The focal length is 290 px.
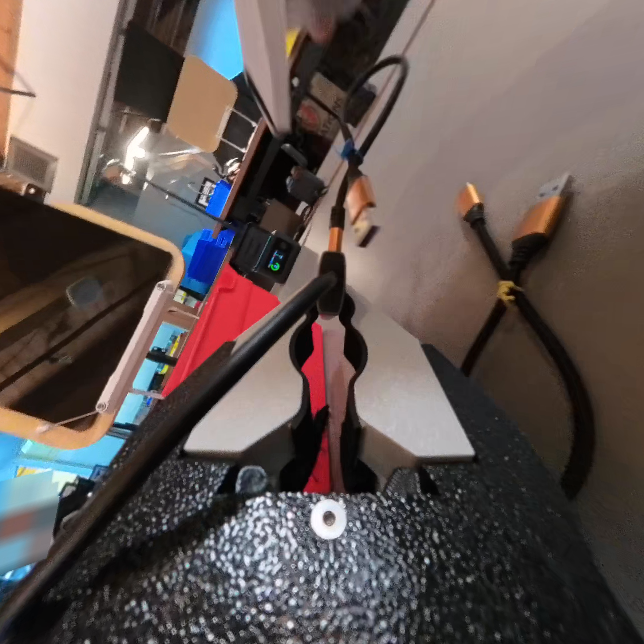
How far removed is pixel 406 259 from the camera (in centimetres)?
20.5

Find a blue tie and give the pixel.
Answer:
[348, 152]

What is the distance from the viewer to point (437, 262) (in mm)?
175

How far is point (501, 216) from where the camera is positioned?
0.478 ft

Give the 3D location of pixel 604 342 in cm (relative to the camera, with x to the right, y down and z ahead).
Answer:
(8.9, 0.6, 9.1)

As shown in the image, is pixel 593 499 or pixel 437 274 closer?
pixel 593 499

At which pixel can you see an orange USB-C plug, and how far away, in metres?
(335, 236), 0.135 metres

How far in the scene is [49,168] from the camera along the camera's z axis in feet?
10.364

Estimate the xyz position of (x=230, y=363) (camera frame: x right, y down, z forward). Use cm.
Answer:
(-2.0, 0.9, 6.7)

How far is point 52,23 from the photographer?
262.0cm

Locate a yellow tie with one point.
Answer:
(508, 295)

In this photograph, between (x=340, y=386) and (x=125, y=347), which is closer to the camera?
(x=340, y=386)

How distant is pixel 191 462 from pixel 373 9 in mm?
4387

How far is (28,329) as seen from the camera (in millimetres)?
434

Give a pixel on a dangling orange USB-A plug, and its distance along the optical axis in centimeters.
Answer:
(362, 208), 12.4 centimeters

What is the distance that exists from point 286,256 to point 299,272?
0.060m

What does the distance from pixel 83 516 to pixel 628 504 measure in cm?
12.3

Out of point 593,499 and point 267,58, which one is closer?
point 593,499

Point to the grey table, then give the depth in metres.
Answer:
(600, 117), 0.119 metres

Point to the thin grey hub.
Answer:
(331, 268)

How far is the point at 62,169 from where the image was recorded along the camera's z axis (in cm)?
321.0

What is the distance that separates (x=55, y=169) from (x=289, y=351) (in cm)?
453.0

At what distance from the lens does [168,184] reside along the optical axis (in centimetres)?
344.1
